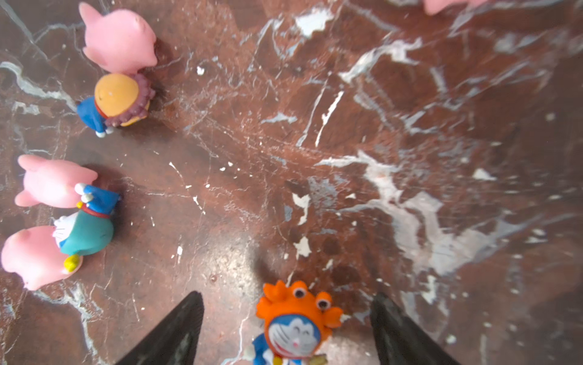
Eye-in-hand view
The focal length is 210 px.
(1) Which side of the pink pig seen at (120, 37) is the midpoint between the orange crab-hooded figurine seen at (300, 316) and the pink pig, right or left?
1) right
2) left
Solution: 1)
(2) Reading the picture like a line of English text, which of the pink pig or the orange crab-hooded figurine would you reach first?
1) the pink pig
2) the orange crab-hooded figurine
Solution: 1)
